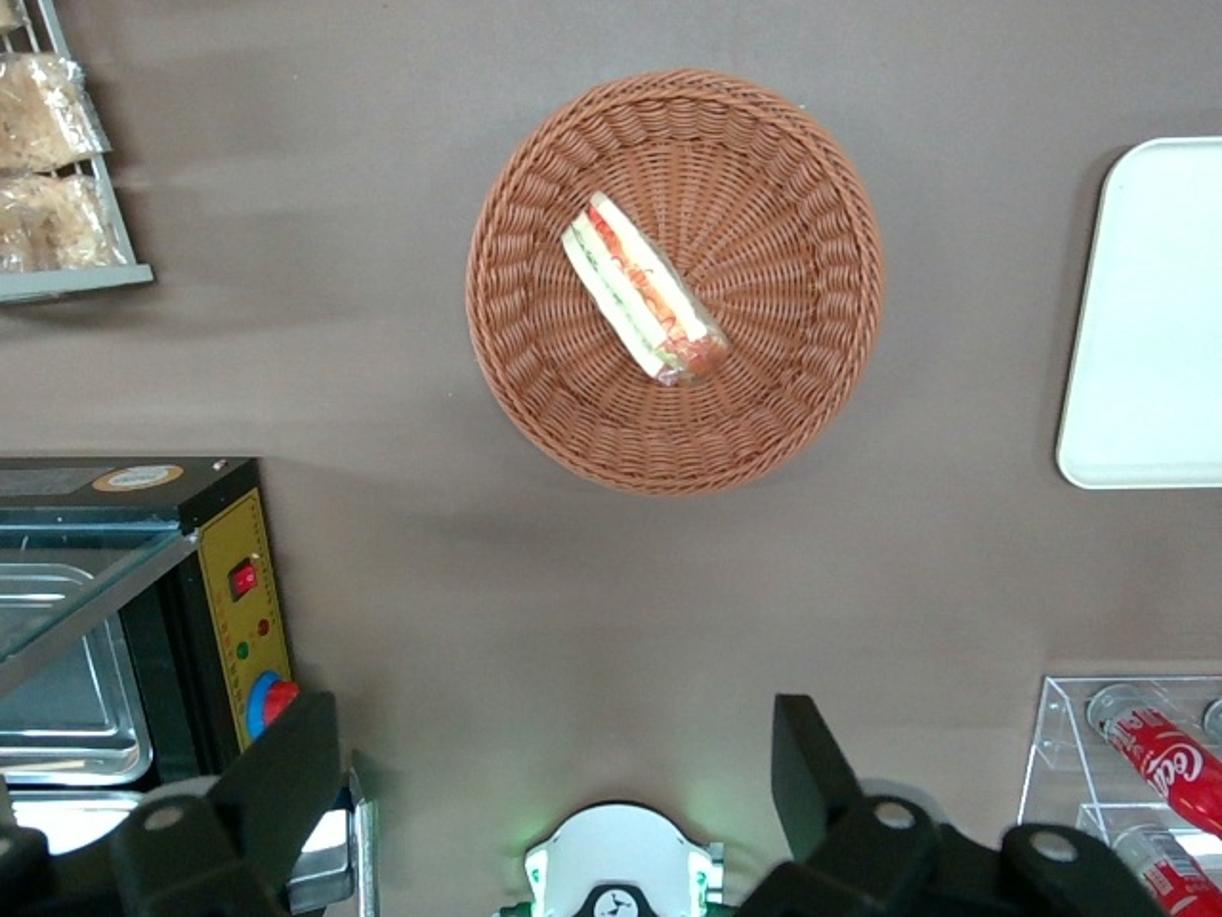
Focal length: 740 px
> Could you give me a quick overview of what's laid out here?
A round wicker basket holding a wrapped sandwich sits on a grey-brown surface. Around it are a rack of clear-wrapped packages, a black and yellow oven-like appliance, a pale tray and a clear holder with red Coca-Cola bottles. Dark gripper parts and a white device with a green glow show along the bottom.
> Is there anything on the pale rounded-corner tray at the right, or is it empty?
The part of the tray that can be seen is empty.
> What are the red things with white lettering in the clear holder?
Coca-Cola bottles
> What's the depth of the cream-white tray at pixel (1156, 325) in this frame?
57.1 cm
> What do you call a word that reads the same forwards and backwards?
A word that reads the same in both directions is called a palindrome.
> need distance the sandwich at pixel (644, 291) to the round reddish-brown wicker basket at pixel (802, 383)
15.9 cm
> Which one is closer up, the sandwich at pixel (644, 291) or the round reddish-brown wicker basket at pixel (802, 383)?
the sandwich
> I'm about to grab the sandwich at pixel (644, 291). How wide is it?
5.4 cm
